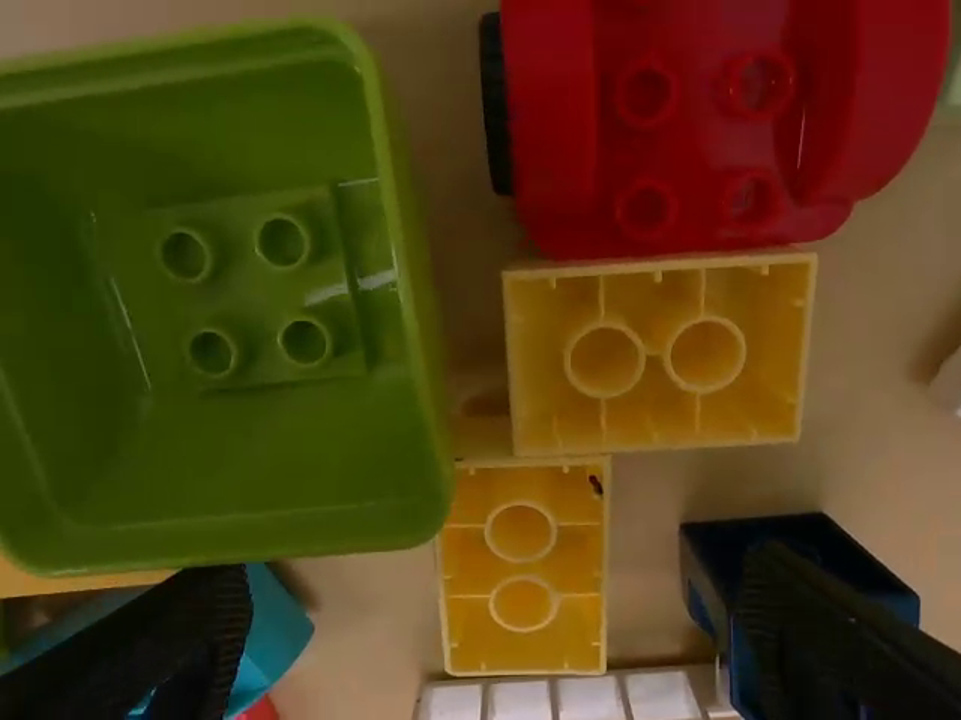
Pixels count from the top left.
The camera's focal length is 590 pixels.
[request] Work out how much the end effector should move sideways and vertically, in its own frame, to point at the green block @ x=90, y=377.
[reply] It's 6.8 centimetres to the left and 2.8 centimetres up in the gripper's frame.
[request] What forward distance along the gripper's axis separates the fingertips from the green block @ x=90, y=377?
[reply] Roughly 1.7 centimetres ahead of the tips.
